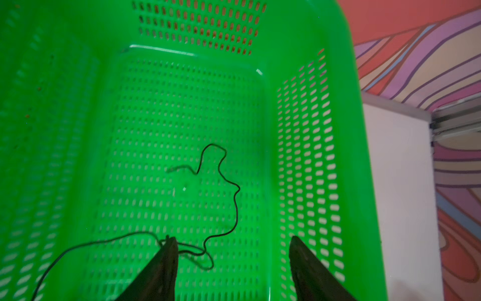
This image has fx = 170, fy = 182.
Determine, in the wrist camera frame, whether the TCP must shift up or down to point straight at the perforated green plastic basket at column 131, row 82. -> up
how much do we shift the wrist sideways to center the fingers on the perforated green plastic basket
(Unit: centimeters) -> 11.4cm to the left
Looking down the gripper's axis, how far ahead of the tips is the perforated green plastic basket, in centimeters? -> 14.9cm
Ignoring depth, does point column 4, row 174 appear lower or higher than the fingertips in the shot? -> higher
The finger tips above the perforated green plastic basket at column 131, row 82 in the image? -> no
